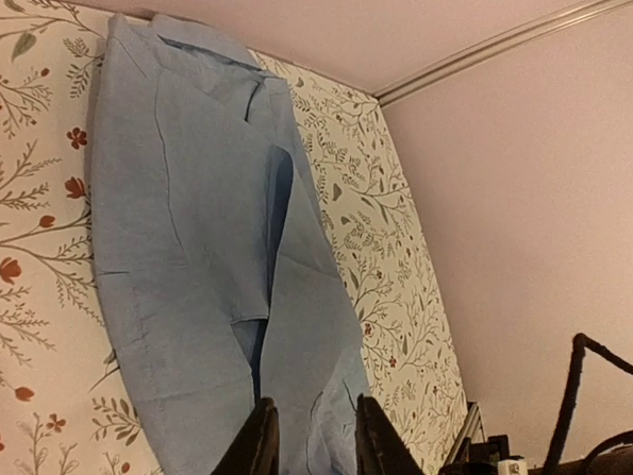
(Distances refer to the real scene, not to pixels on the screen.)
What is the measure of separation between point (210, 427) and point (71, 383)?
11.0cm

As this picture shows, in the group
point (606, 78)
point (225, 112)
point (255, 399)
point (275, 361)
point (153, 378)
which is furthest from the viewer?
point (606, 78)

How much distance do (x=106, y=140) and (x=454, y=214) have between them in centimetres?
64.8

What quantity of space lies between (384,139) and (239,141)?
406 millimetres

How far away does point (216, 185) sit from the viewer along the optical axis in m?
0.309

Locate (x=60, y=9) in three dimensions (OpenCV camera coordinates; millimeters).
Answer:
(-221, -194, 213)

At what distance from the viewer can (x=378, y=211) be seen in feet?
1.851

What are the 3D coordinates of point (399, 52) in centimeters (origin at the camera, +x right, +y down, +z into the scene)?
(14.7, -32.7, 57.4)

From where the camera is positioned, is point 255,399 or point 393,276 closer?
point 255,399

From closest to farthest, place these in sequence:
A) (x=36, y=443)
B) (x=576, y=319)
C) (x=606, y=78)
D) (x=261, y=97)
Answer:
(x=36, y=443)
(x=261, y=97)
(x=606, y=78)
(x=576, y=319)

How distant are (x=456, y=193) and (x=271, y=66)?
0.455 m

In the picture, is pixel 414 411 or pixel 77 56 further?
pixel 414 411

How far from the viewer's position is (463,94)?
660 mm

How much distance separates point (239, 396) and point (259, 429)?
218 millimetres

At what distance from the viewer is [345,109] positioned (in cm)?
57.6

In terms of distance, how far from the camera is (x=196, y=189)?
292 mm

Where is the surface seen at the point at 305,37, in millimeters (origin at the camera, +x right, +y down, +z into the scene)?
(-15, -281, 458)

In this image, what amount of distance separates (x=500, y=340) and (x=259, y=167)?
24.38 inches

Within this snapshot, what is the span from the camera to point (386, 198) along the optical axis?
1.972 ft

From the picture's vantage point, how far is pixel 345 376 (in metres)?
0.382

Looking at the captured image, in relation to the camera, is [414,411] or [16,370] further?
[414,411]

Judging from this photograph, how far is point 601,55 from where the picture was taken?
481 mm

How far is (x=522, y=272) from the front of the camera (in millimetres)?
637
